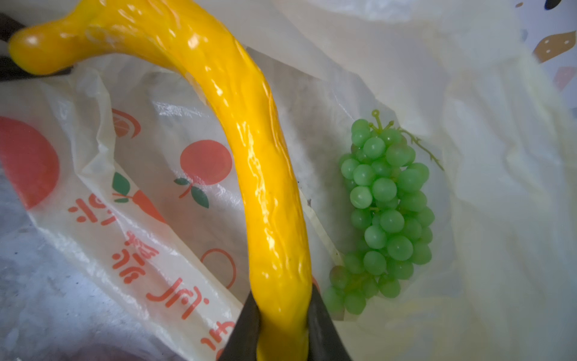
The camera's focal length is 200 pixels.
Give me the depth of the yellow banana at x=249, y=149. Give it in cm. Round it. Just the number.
7
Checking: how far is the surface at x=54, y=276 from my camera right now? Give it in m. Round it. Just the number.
0.15
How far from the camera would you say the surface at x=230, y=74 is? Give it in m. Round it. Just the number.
0.07
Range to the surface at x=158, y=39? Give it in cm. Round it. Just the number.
8
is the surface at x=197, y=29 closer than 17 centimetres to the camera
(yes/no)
Yes.
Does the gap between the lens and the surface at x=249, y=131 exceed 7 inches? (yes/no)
No.
